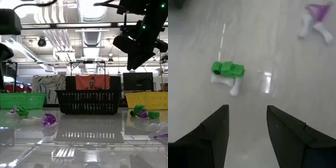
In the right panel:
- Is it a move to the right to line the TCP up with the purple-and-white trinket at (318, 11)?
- Yes.
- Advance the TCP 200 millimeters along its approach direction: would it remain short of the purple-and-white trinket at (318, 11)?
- No.
